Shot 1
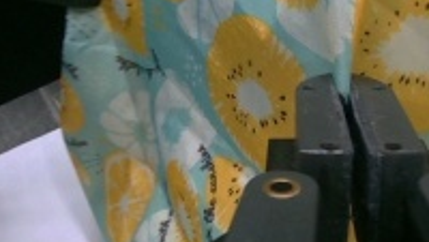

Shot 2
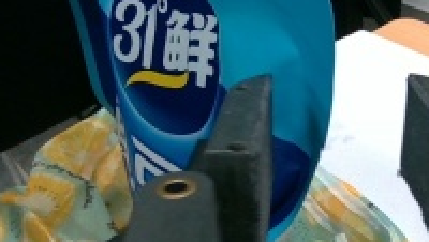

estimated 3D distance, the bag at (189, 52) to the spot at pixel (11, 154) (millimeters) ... 1427
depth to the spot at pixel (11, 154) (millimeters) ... 1470
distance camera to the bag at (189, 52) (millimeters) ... 163
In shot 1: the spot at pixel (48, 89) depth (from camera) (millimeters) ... 1534
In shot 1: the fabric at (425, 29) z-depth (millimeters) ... 106
